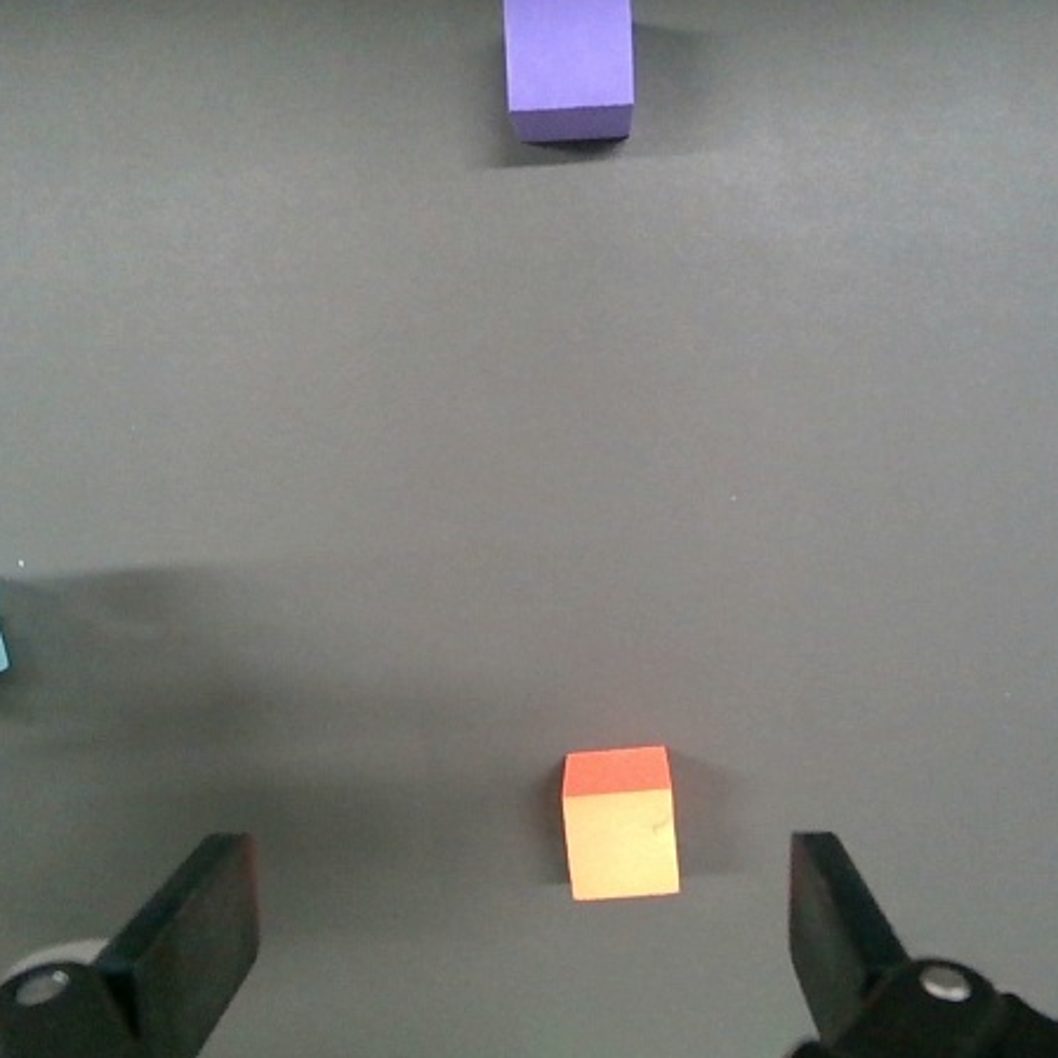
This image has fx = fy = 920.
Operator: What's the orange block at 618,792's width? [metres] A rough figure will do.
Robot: Probably around 0.06 m.
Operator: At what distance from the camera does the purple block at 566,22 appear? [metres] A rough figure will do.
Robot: 0.44 m or so.
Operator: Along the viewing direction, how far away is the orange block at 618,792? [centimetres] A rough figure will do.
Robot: That's 50 cm.
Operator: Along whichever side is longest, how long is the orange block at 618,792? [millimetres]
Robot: Around 84 mm, longest side.
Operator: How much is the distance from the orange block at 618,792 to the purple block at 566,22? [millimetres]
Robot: It's about 396 mm.
